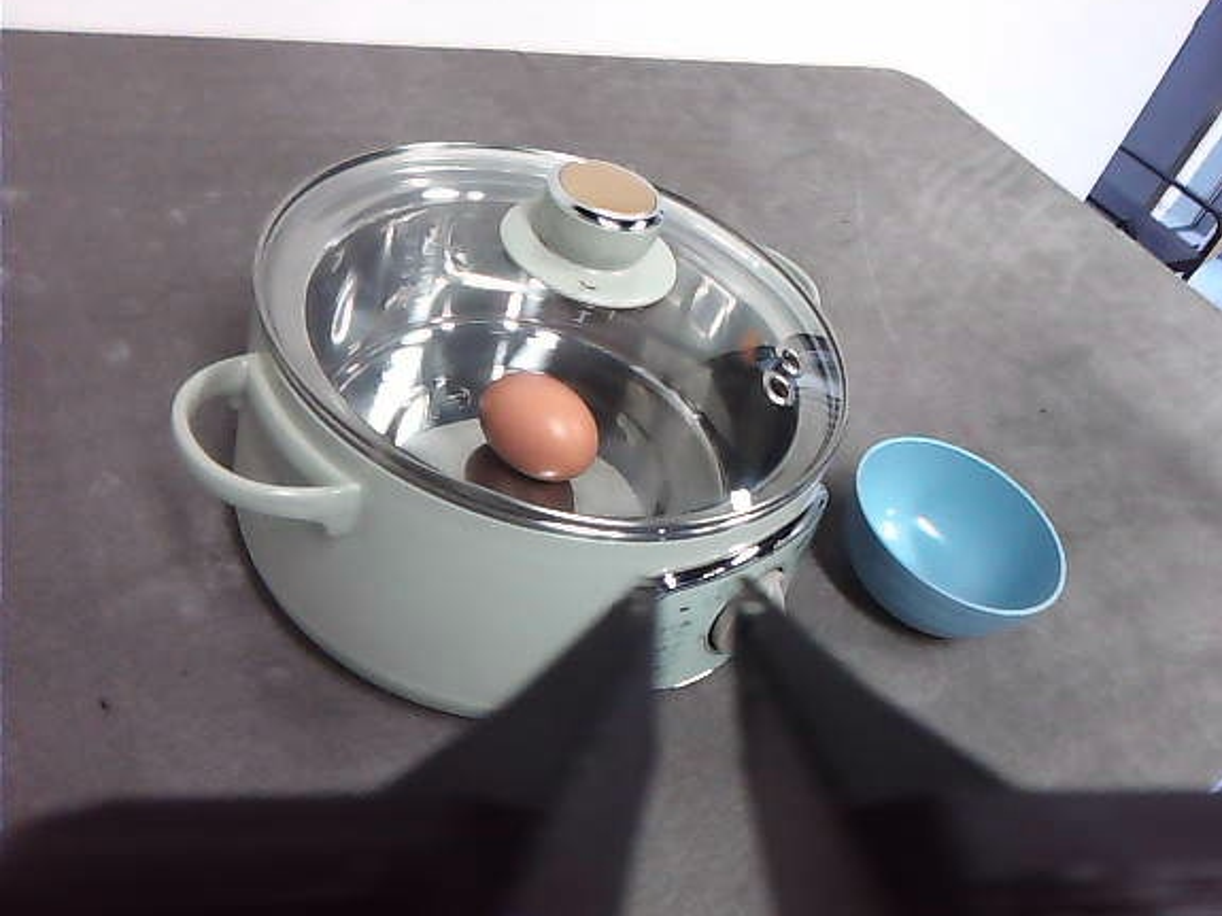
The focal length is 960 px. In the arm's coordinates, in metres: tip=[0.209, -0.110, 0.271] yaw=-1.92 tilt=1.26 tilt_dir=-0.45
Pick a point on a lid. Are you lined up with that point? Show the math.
Lid: pixel (702, 328)
Going straight down, the gripper lands: below the picture
Offset right in the picture ≈ 0.050 m
Offset up in the picture ≈ 0.309 m
Picture right, in the arm's axes = (cos(yaw), sin(yaw)) = (cos(-1.92), sin(-1.92)) = (-0.342, -0.940)
Picture up, in the arm's axes = (-sin(yaw), cos(yaw)) = (0.940, -0.342)
Move = offset right × picture right + offset up × picture up = 0.050 × (-0.342, -0.940) + 0.309 × (0.940, -0.342) = (0.273, -0.153) m
New position = tip + move = (0.209, -0.110) + (0.273, -0.153) = (0.482, -0.263) m
Distance to move = √(0.273² + (-0.153)²) = 0.313 m
Lined up (within 0.02 m)? 0.313 ≥ 0.02, so no
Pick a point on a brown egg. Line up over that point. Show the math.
Brown egg: pixel (538, 428)
Going straight down, the gripper lands: below the picture
Offset right in the picture ≈ -0.017 m
Offset up in the picture ≈ 0.229 m
Picture right, in the arm's axes = (cos(yaw), sin(yaw)) = (cos(-1.92), sin(-1.92)) = (-0.342, -0.940)
Picture up, in the arm's axes = (-sin(yaw), cos(yaw)) = (0.940, -0.342)
Move = offset right × picture right + offset up × picture up = -0.017 × (-0.342, -0.940) + 0.229 × (0.940, -0.342) = (0.221, -0.062) m
New position = tip + move = (0.209, -0.110) + (0.221, -0.062) = (0.430, -0.172) m
Distance to move = √(0.221² + (-0.062)²) = 0.230 m
Lined up already (within 0.02 m)? 0.230 ≥ 0.02, so no
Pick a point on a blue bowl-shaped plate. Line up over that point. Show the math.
Blue bowl-shaped plate: pixel (959, 538)
Going straight down, the gripper lands: below the picture
Offset right in the picture ≈ 0.227 m
Offset up in the picture ≈ 0.289 m
Picture right, in the arm's axes = (cos(yaw), sin(yaw)) = (cos(-1.92), sin(-1.92)) = (-0.342, -0.940)
Picture up, in the arm's axes = (-sin(yaw), cos(yaw)) = (0.940, -0.342)
Move = offset right × picture right + offset up × picture up = 0.227 × (-0.342, -0.940) + 0.289 × (0.940, -0.342) = (0.194, -0.312) m
New position = tip + move = (0.209, -0.110) + (0.194, -0.312) = (0.403, -0.422) m
Distance to move = √(0.194² + (-0.312)²) = 0.367 m
Lined up already (within 0.02 m)? 0.367 ≥ 0.02, so no
